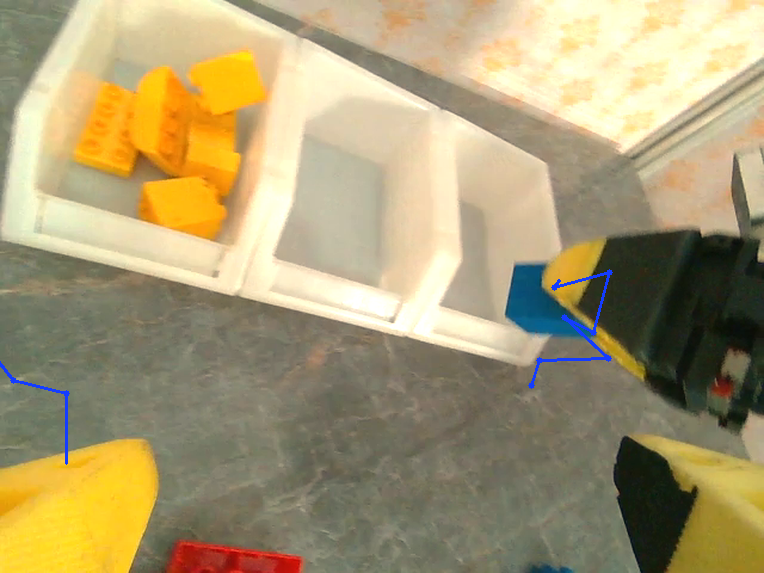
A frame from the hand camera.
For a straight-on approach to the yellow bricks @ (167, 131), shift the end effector 5.5 inches to the left and 1.2 inches up.
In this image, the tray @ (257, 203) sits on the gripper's left.
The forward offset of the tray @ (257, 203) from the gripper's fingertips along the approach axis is 7.3 inches.
